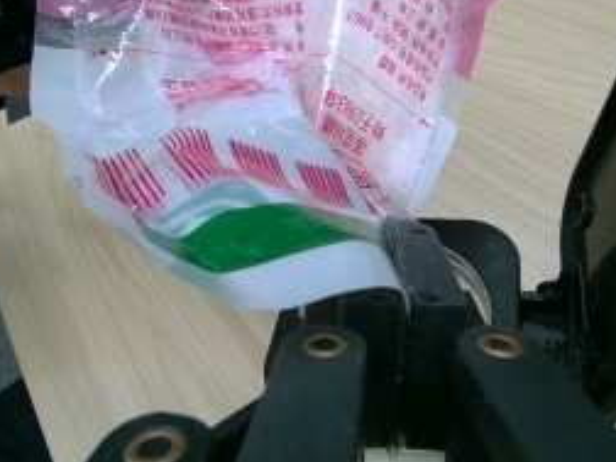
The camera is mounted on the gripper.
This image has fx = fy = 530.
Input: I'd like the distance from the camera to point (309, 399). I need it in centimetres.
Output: Approximately 6.1 centimetres.
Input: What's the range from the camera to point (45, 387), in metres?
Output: Close to 0.277 metres.
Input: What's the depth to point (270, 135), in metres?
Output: Looks like 0.122 metres.
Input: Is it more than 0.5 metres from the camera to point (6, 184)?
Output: no
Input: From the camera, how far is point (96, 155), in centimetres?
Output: About 12.3 centimetres.
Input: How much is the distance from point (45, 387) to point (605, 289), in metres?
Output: Estimated: 0.264 metres.
